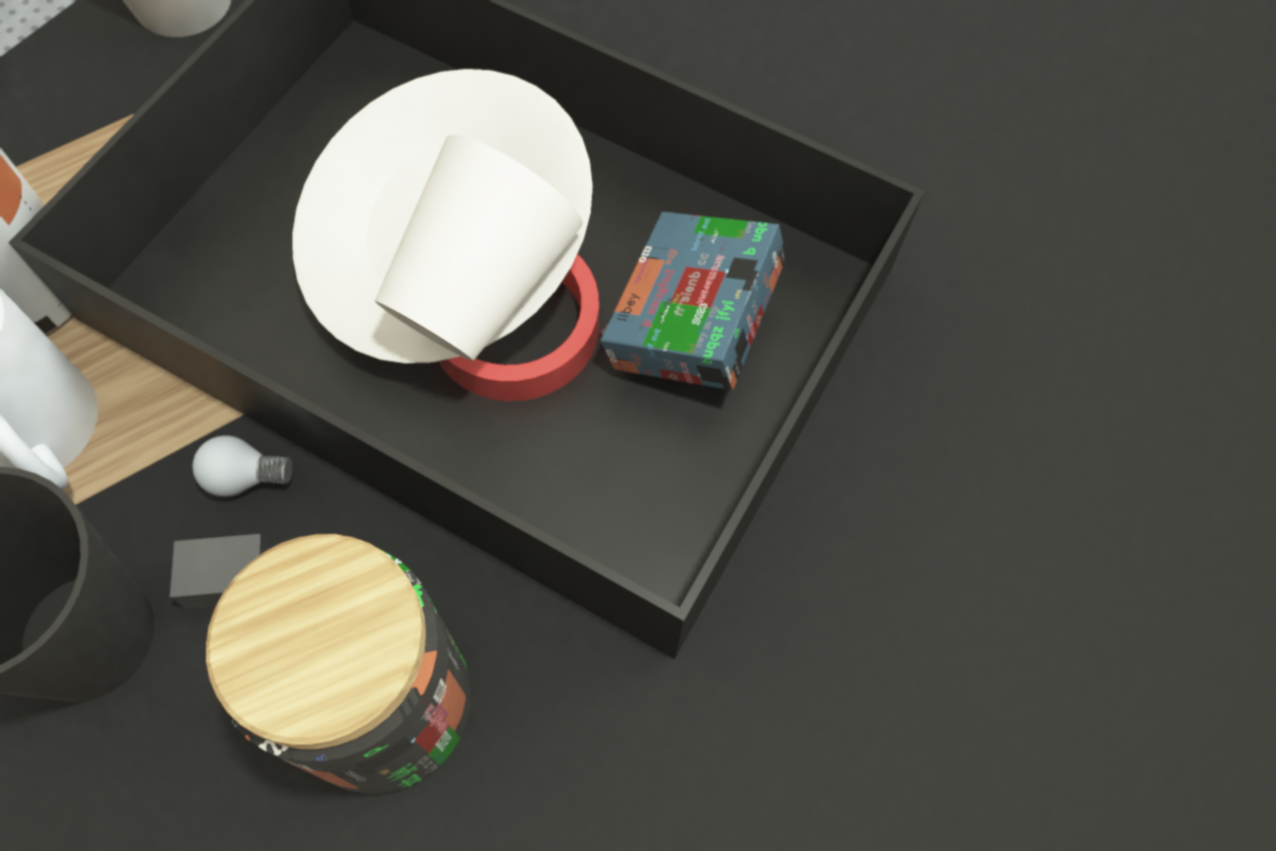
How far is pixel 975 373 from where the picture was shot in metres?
0.60

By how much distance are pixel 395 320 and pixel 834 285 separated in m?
0.25

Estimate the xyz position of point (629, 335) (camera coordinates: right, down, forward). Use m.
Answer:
(-0.004, -0.046, 0.557)

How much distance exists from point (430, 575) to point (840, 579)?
0.21 m

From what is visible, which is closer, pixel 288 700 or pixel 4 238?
pixel 288 700

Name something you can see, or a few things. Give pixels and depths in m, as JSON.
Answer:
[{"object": "jar", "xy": [339, 664], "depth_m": 0.394}, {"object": "cup", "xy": [475, 246], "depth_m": 0.494}]

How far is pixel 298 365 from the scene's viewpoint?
592 millimetres

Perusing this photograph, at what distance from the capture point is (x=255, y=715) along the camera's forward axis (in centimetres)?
38.6

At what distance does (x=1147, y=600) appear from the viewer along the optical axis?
0.55 m

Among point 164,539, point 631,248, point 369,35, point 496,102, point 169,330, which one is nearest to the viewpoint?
point 169,330

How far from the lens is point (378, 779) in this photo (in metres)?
0.46

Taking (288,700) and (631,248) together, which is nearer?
(288,700)

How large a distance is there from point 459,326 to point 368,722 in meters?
0.19

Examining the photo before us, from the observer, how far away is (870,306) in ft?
2.02

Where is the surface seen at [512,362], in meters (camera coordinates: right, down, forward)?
(-0.069, -0.035, 0.596)

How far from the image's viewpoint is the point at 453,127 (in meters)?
0.60

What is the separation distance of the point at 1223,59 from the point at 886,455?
373 mm

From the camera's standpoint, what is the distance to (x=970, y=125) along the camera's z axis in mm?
676
